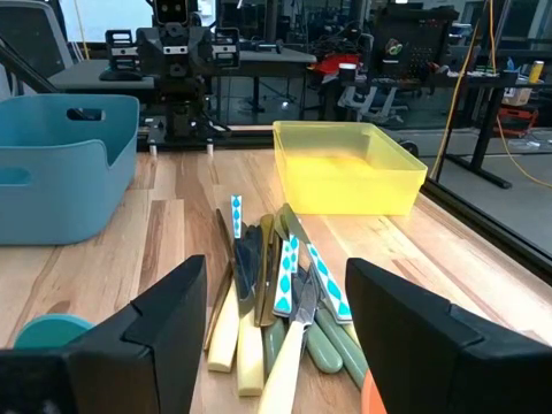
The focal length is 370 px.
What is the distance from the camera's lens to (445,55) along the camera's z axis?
2398 millimetres

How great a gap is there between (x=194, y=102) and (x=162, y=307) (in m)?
0.69

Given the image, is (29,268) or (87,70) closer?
(29,268)

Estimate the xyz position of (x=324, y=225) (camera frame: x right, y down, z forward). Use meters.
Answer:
(0.061, 0.024, 0.478)

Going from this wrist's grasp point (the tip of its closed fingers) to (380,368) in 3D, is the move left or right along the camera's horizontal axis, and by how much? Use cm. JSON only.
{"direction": "right", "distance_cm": 2.1}

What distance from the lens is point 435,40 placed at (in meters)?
2.33

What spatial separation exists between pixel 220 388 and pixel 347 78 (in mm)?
2424

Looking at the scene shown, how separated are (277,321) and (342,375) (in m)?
0.06

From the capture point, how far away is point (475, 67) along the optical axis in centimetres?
277.8

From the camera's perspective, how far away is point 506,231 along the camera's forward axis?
18.01 inches

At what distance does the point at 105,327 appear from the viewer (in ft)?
0.20

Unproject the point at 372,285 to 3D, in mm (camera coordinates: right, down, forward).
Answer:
(23, 19, 90)

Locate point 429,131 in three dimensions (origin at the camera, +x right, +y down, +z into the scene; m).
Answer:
(1.567, -0.775, 3.915)

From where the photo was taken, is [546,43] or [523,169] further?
[546,43]

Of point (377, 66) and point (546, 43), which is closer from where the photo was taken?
point (377, 66)

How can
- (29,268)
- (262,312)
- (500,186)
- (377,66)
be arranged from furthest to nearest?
(500,186), (377,66), (29,268), (262,312)

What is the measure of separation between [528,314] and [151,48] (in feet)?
1.71

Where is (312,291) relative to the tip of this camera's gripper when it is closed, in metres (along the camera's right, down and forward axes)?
(0.028, 0.055, 0.218)

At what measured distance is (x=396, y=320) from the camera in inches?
3.15

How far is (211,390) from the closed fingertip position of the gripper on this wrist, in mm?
182

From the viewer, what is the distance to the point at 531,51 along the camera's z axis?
15.019 feet

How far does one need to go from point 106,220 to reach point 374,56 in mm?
2227

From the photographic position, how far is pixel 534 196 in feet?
9.57

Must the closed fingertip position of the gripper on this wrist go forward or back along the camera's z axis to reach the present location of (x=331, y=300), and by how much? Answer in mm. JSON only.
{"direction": "forward", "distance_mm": 205}

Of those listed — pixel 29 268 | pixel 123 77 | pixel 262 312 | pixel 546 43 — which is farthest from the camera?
pixel 546 43

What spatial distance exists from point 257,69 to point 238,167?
57.2 centimetres

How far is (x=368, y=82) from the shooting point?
7.780 feet
